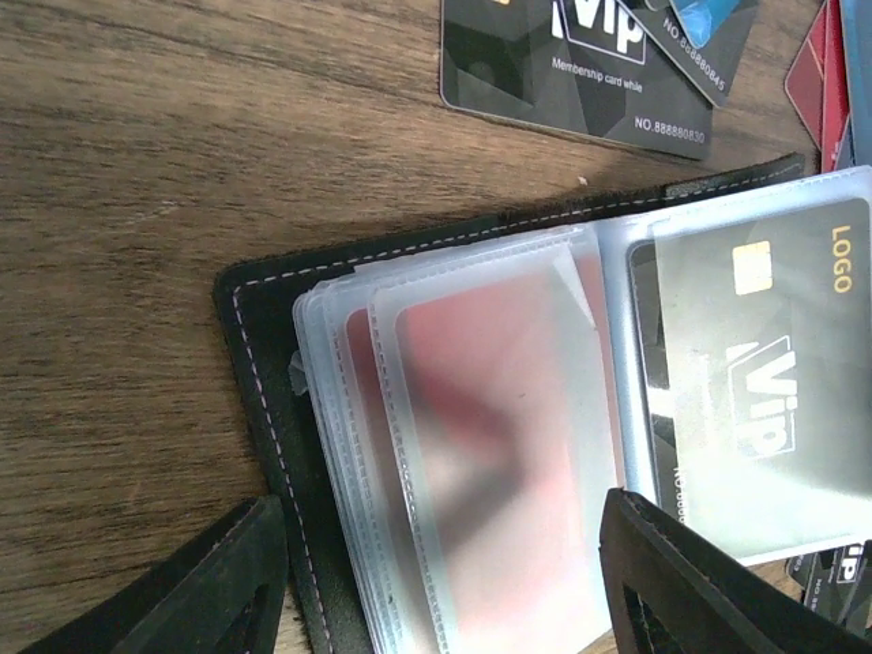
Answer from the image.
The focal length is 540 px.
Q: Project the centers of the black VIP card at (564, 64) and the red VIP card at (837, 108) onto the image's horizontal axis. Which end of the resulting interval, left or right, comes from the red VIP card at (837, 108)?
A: right
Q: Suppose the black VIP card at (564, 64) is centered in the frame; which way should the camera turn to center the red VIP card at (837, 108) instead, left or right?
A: right
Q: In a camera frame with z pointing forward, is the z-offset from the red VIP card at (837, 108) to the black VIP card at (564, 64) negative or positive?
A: negative
